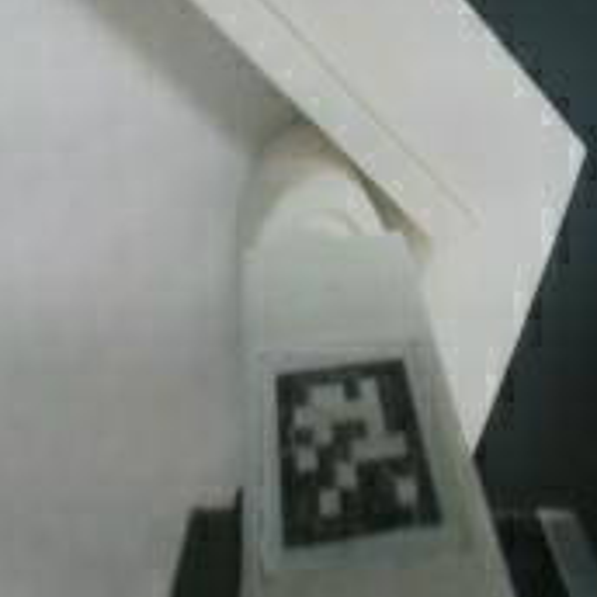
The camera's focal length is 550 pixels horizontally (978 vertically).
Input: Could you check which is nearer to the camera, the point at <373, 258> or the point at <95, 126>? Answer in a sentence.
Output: Pretty sure it's the point at <373, 258>.
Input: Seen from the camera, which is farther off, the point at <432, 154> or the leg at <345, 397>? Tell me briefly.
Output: The point at <432, 154>.
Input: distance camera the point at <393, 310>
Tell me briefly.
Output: Somewhere near 3.6 inches.
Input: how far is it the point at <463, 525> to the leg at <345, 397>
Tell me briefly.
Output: Roughly 0.9 inches in a straight line.
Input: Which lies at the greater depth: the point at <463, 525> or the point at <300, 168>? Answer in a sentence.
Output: The point at <300, 168> is further away.
